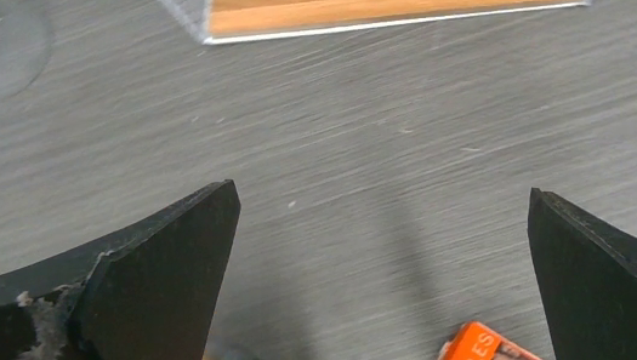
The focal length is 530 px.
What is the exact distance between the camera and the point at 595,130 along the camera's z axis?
332mm

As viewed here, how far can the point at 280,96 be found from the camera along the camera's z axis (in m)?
0.41

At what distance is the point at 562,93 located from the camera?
34.5 cm

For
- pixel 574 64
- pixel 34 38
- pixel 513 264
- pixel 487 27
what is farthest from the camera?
pixel 34 38

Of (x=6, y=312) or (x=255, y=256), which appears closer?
(x=6, y=312)

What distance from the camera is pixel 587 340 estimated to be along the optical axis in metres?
0.10

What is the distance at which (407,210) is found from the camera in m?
0.36

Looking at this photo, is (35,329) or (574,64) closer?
(35,329)

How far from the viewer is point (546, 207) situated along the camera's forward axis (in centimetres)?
12.7

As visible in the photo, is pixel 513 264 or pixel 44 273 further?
pixel 513 264

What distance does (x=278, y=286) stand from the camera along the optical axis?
1.206 feet

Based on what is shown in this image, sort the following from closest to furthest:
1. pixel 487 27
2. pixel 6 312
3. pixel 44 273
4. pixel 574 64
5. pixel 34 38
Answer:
pixel 6 312 < pixel 44 273 < pixel 574 64 < pixel 487 27 < pixel 34 38

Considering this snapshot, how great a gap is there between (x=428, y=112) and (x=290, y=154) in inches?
4.16

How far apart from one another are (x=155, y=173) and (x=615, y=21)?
36.1 cm

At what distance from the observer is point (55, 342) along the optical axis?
3.06 inches

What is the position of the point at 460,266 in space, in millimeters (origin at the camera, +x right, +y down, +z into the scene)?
(93, 56, 336)

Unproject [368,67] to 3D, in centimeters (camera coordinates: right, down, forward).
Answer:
(3.8, -8.6, 39.2)

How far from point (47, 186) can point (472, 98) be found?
336mm

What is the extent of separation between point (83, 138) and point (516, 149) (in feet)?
1.11

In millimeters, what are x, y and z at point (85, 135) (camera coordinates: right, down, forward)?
(-185, -37, 447)

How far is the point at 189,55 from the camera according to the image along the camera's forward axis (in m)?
0.44

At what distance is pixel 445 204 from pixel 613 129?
125 millimetres

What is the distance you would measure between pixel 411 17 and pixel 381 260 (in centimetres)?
18.4
